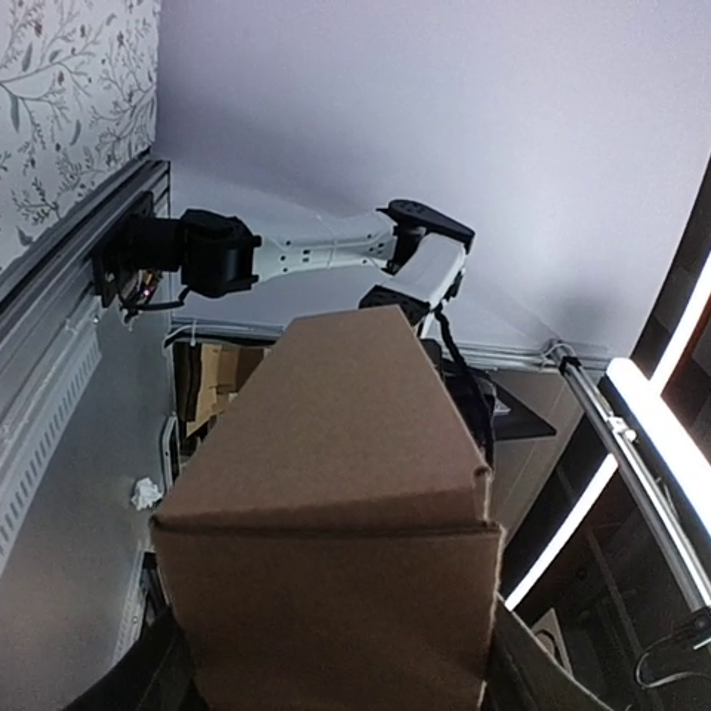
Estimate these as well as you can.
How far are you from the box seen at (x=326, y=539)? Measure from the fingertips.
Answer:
0.039 m
